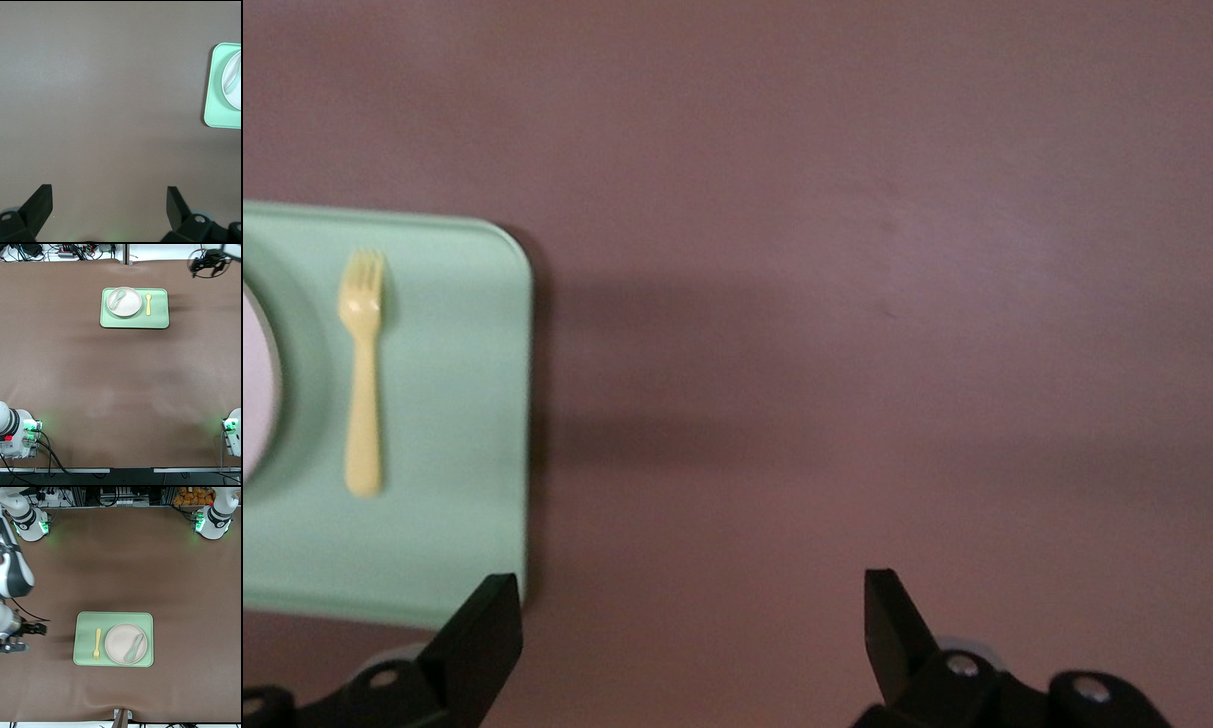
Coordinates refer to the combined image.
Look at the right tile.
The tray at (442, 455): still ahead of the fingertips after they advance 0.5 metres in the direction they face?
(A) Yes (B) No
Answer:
B
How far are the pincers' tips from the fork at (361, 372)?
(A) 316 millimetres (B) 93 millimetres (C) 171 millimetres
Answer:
A
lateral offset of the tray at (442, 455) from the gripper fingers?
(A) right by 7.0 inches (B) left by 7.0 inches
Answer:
B
